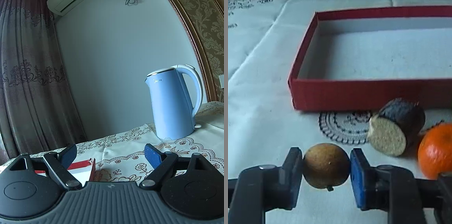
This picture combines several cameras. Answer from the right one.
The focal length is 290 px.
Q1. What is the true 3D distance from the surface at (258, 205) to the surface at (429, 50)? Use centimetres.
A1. It's about 31.6 cm.

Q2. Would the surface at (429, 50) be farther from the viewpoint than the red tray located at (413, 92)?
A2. yes

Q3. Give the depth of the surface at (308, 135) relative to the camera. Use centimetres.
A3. I'd say 24.9 cm.

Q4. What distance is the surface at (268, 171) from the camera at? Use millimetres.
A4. Estimated at 104 mm.

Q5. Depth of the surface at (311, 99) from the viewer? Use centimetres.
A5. Approximately 26.0 cm.

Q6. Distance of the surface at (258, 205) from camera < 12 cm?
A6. yes

